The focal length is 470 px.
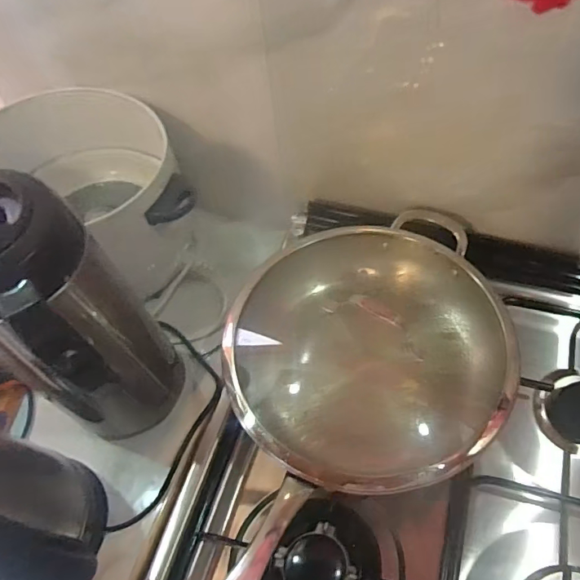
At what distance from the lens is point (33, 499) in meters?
0.45

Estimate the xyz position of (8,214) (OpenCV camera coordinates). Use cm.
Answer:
(-19.6, -5.0, 37.7)

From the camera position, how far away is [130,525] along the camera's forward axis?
0.52 meters

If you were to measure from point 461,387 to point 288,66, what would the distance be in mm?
390

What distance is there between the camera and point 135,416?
1.791 feet

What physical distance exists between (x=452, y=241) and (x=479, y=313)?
0.303ft

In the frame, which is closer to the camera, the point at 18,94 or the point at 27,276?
the point at 27,276

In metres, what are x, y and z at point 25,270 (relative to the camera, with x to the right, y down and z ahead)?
(-0.183, -0.010, 0.368)

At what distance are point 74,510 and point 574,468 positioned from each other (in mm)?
567

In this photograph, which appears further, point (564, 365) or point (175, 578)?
point (564, 365)

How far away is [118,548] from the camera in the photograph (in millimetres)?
511

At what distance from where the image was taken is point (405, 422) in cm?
51.5

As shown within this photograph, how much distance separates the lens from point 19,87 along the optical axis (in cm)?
72.3

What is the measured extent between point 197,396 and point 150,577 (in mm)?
214

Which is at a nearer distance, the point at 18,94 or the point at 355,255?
the point at 355,255

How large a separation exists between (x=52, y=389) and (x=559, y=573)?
0.54m

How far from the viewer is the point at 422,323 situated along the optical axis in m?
0.53

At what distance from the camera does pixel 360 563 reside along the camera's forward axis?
0.43 m

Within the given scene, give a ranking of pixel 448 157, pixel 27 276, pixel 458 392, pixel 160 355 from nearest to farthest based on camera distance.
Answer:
pixel 27 276, pixel 458 392, pixel 160 355, pixel 448 157

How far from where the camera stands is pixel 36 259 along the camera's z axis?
14.71 inches

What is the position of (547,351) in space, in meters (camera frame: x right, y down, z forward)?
(0.345, 0.082, 0.585)

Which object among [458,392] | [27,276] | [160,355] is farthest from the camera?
[160,355]

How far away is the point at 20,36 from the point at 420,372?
0.63 meters
